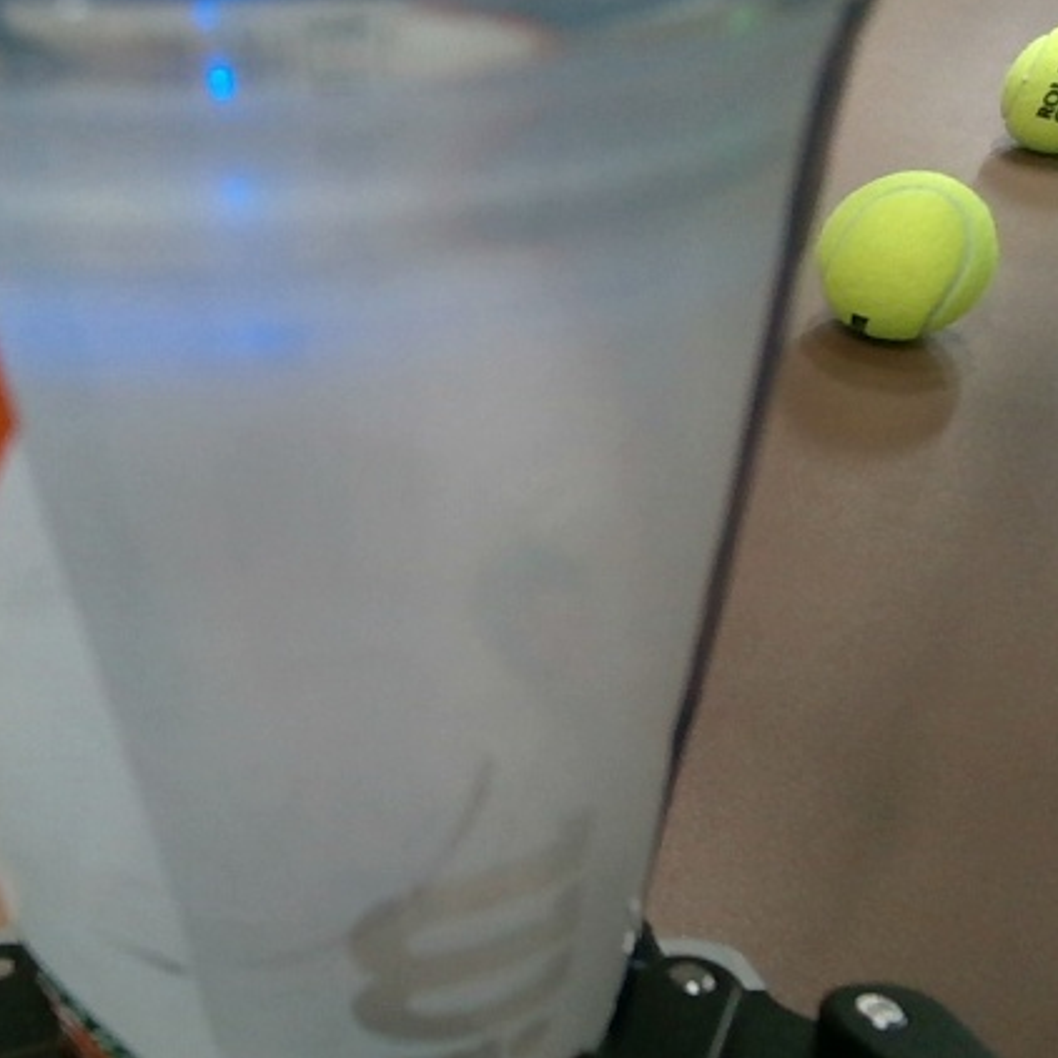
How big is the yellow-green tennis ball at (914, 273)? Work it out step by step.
Physical size ≈ 6.3 cm
Edges: (883, 180), (933, 330)
Size in pixels = √((933 − 883)² + (330 − 180)²) = 158 px
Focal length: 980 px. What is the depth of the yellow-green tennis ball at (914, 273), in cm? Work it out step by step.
Distance from the camera = focal length × physical size ÷ size in pixels = 980 × 6.3 ÷ 158 = 39.1 cm
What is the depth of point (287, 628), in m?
0.077
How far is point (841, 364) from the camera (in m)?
0.401
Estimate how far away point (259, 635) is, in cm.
7.6
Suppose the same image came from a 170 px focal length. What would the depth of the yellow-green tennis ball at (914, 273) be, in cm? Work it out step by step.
Distance from the camera = focal length × physical size ÷ size in pixels = 170 × 6.3 ÷ 158 = 6.8 cm
